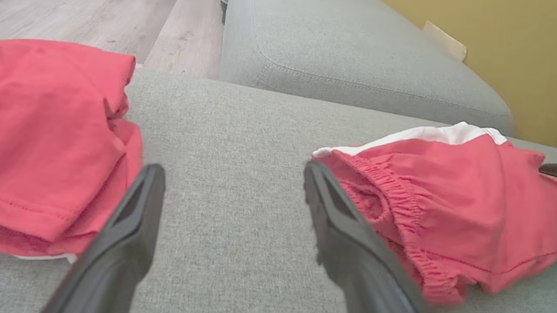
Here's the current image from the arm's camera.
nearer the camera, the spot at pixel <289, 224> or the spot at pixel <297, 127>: The spot at pixel <289, 224>
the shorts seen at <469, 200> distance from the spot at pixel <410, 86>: 18.1 inches
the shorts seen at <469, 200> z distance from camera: 10.6 inches
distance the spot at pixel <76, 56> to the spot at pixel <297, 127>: 8.3 inches
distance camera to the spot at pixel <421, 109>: 27.0 inches
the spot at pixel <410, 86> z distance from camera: 27.1 inches
